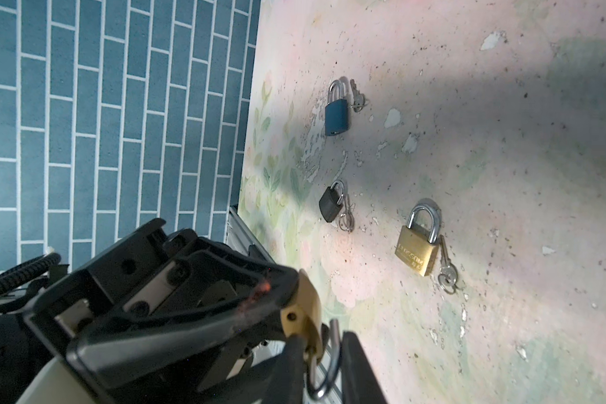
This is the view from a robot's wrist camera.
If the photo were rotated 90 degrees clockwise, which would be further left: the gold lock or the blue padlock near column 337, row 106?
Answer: the gold lock
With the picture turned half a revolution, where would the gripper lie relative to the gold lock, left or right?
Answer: right
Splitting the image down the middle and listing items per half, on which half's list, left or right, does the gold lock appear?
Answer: right
